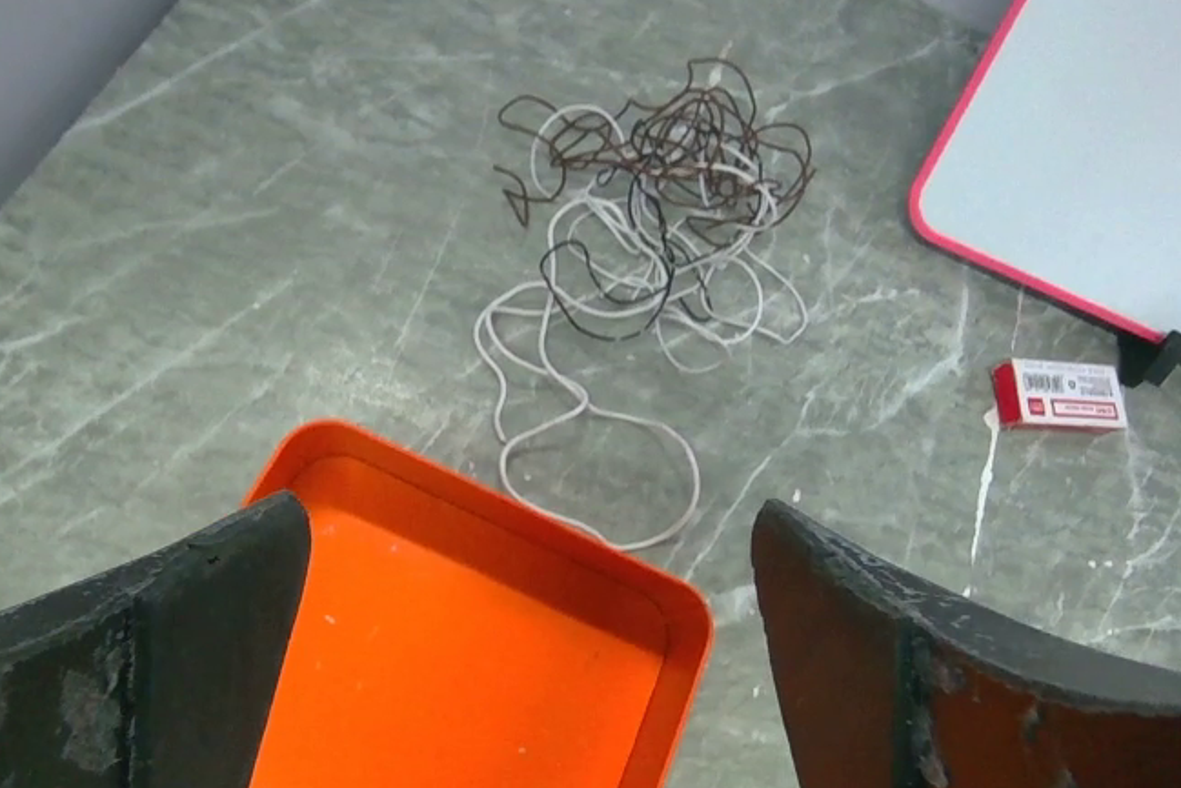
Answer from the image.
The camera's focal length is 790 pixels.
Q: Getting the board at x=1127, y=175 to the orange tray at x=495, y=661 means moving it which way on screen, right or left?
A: Left
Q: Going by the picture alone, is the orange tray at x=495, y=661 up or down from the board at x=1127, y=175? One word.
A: Down
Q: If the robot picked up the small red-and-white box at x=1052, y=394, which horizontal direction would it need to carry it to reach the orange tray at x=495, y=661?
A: Left
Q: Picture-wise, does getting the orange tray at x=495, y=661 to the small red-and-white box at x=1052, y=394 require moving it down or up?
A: Up
